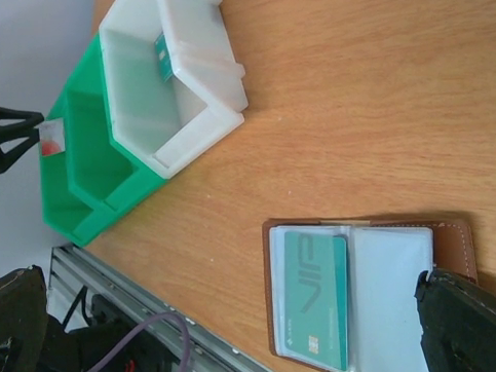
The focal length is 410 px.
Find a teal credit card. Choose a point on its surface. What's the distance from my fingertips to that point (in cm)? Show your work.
Where the fingertips would meet: at (230, 290), depth ≈ 9.5 cm
Teal credit card: at (316, 258), depth ≈ 28.0 cm
Forward = object depth - fingertip depth = 28.0 - 9.5 = 18.5 cm
Right of the fingertips ≈ 6.1 cm
Down from the fingertips ≈ 4.3 cm
Distance = √(forward² + right² + down²) = √(18.5² + 6.1² + 4.3²) = 19.9 cm
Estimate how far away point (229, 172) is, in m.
0.375
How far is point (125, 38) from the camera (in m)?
0.443
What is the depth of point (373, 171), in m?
0.263
